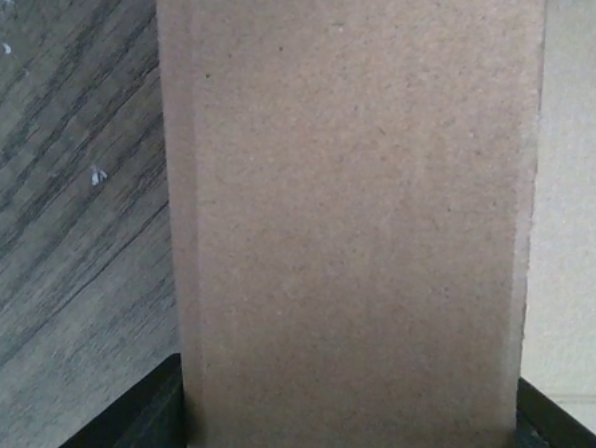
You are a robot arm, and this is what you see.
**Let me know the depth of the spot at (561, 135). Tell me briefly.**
In camera coordinates, the spot at (561, 135) has a depth of 0.168 meters.

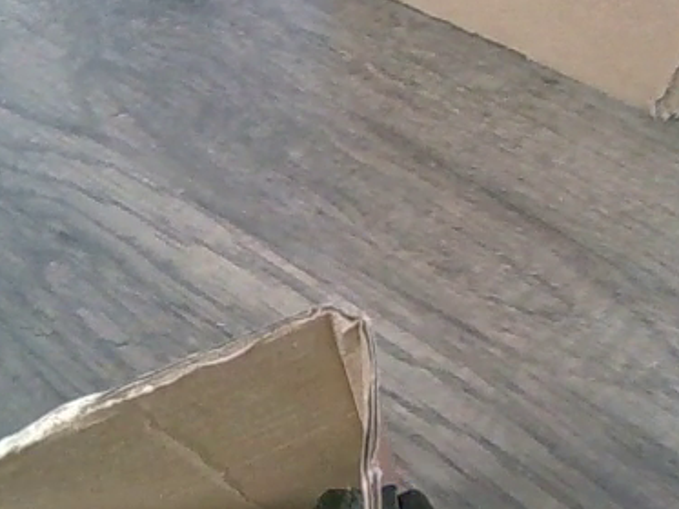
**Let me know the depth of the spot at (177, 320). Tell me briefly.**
In camera coordinates, the spot at (177, 320) has a depth of 0.224 meters.

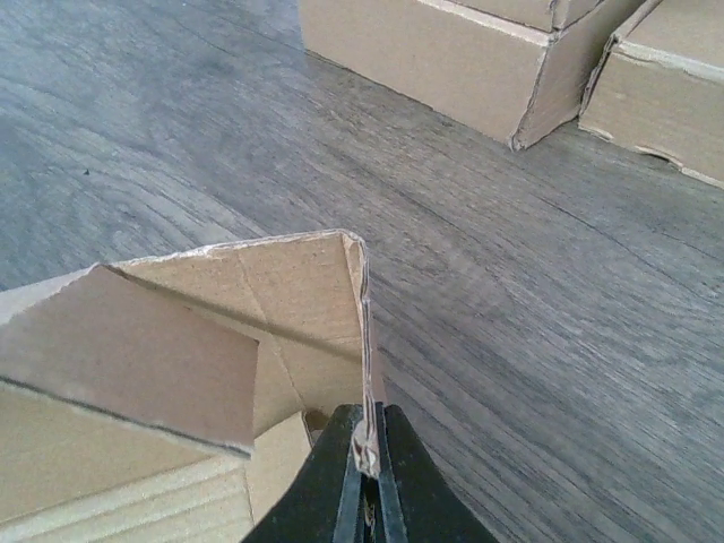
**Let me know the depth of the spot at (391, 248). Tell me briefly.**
In camera coordinates, the spot at (391, 248) has a depth of 0.215 meters.

